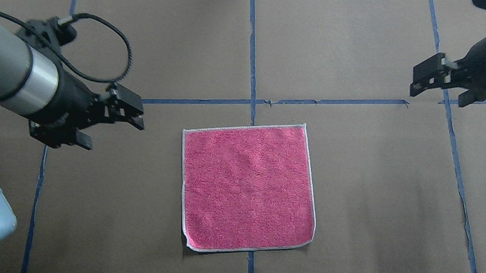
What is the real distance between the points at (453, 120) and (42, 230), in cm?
81.6
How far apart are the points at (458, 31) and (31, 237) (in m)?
0.965
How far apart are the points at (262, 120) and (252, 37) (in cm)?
19.7
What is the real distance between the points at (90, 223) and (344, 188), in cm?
47.6
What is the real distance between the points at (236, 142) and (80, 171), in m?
0.304
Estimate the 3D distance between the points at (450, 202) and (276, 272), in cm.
35.2
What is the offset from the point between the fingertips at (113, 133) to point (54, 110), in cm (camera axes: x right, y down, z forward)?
-1.7, -2.0, -15.9
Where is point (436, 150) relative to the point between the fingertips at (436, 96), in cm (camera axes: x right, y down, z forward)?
5.6, 8.8, 13.9
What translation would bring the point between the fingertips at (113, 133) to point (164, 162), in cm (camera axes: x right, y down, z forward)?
4.2, 4.7, 16.9
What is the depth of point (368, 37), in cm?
95.3
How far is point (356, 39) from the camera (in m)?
0.952
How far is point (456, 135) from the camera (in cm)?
87.1
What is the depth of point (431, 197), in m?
0.827
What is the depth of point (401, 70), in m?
0.930
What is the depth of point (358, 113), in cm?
89.1
